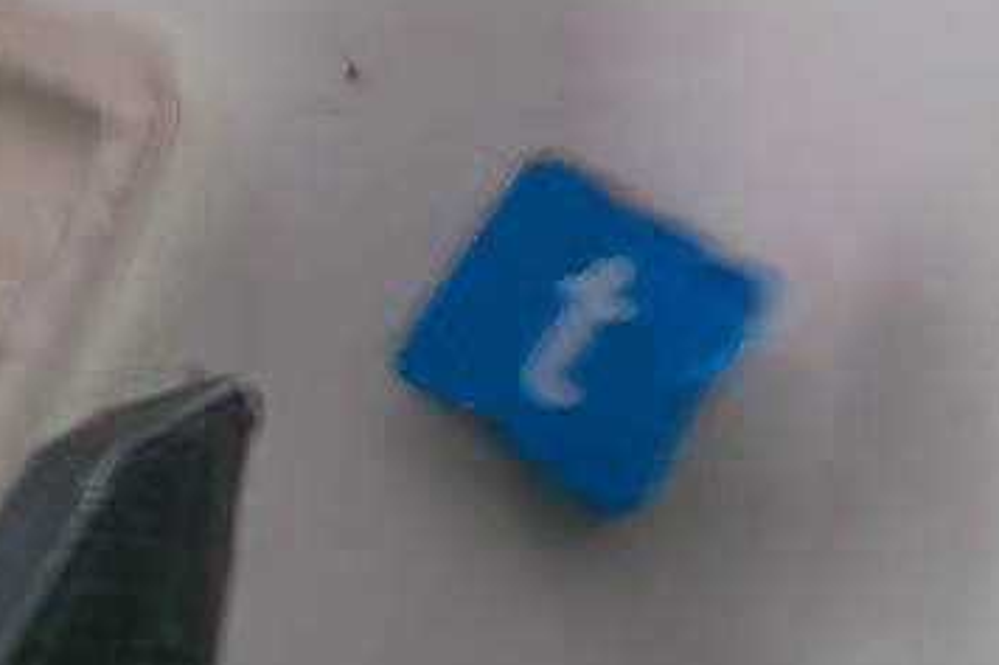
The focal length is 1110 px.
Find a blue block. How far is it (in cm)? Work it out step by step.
Pixel: (585, 324)
Endpoints: (464, 256), (694, 403)
Apparent span = √((694 - 464)² + (403 - 256)²) = 273 px
Real span ≈ 3.0 cm
Distance from the camera = focal length · real span / apparent span = 1110 · 3.0 / 273 = 12.2 cm
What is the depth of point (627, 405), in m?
0.12
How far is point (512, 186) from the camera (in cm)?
12.4
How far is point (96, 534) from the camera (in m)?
0.07
